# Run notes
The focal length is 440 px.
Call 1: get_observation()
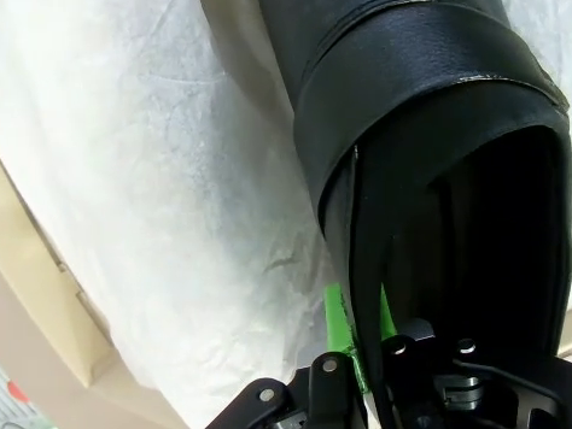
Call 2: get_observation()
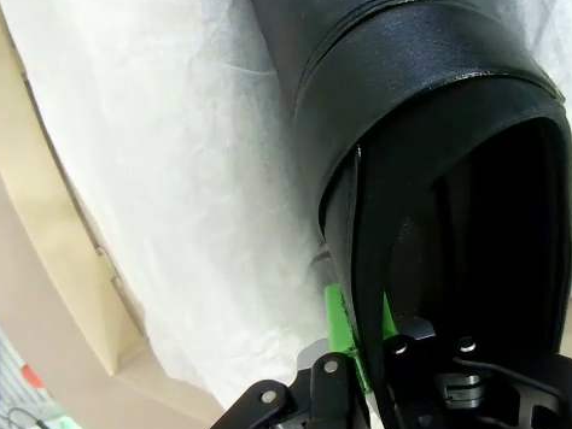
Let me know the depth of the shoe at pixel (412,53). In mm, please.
91
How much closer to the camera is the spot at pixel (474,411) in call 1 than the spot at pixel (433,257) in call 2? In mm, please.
49
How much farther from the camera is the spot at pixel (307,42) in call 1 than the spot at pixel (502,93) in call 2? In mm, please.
26
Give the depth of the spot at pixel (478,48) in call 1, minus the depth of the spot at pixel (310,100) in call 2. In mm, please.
-25
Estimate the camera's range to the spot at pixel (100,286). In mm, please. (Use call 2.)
324
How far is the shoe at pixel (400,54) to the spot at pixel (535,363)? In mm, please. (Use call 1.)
79
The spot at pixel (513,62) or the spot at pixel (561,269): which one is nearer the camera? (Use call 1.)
spot at pixel (513,62)
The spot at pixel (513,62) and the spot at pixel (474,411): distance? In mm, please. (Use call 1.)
86
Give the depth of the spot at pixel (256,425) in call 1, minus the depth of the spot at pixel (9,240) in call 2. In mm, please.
-251
